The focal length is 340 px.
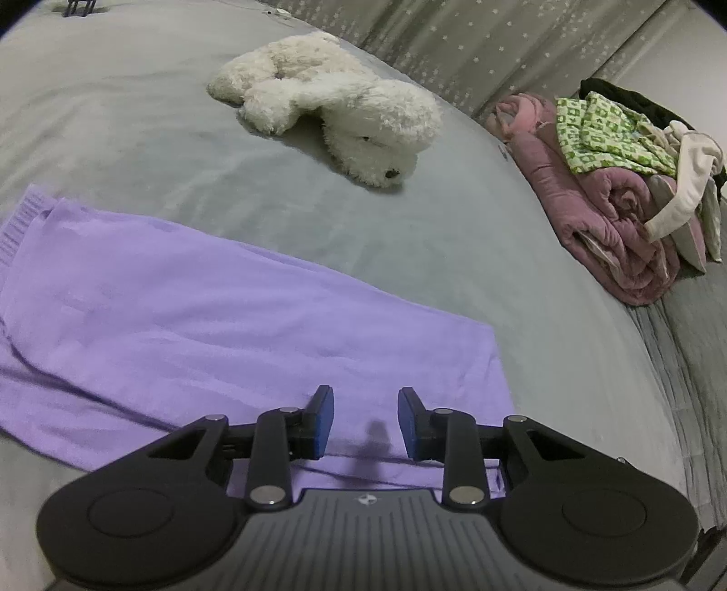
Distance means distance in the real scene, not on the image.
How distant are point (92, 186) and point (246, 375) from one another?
0.564 ft

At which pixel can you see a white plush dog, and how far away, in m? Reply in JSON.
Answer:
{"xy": [336, 109], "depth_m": 0.284}

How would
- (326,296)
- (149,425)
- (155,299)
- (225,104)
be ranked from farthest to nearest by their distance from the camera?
(225,104) → (326,296) → (155,299) → (149,425)

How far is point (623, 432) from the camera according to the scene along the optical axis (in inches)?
15.97

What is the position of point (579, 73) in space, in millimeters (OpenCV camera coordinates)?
(1442, -1629, 1503)

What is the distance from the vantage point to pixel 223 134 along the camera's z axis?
0.859 feet

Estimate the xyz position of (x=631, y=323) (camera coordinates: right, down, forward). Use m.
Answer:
(0.820, 0.027, 0.810)

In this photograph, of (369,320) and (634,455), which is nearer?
(369,320)

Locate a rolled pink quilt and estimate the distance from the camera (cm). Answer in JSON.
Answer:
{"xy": [604, 214], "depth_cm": 70.6}

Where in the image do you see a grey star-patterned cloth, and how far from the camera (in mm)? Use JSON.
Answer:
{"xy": [477, 41], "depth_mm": 1529}

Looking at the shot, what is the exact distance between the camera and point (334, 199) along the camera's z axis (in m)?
0.296

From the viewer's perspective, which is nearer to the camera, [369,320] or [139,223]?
[139,223]

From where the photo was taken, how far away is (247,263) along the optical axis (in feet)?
0.636

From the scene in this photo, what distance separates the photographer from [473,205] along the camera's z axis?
1.645ft

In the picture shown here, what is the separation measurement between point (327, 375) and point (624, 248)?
3.137 feet

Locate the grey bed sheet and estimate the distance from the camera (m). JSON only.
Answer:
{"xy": [408, 254], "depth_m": 0.312}

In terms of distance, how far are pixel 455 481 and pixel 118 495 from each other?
69 millimetres

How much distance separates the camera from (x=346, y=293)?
22.7 centimetres

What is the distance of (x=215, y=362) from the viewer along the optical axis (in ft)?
0.496

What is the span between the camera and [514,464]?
0.239 ft

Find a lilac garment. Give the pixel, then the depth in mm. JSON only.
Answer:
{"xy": [191, 318], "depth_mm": 154}

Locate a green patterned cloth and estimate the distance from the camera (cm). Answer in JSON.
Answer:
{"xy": [600, 131], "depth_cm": 72.2}

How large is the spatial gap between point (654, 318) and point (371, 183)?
1065 mm
